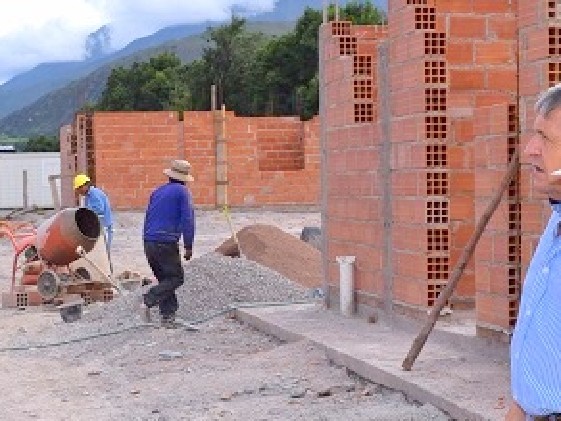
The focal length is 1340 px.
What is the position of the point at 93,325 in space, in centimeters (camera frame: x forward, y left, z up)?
(1389, 194, -119)

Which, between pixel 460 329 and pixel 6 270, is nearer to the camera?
pixel 460 329

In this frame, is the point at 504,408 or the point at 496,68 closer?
the point at 504,408

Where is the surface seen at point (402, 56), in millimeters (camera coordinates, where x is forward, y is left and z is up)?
(10576, -956, 1202)

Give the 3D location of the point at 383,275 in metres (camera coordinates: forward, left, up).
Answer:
(11.23, -0.86, -0.55)

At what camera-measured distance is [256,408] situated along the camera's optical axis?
903cm

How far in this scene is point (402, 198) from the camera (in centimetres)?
1071

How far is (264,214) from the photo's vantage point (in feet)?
109

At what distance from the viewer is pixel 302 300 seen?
1422 cm

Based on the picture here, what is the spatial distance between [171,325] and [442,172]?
157 inches

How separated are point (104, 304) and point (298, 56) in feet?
119

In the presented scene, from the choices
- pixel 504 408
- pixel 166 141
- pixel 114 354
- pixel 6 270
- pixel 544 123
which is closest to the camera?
pixel 544 123

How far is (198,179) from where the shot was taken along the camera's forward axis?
3358 centimetres

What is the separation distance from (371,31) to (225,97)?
4455 cm

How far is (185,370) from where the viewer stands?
1103 cm

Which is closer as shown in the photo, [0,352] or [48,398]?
[48,398]

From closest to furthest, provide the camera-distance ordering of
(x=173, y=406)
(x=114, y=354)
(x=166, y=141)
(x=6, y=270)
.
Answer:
(x=173, y=406) → (x=114, y=354) → (x=6, y=270) → (x=166, y=141)

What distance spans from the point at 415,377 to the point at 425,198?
6.60ft

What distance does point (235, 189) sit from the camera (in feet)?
112

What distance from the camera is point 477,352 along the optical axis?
9.42 m

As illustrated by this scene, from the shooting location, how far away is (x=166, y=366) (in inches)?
447

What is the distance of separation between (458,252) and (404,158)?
0.88m

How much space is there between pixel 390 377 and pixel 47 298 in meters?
7.99
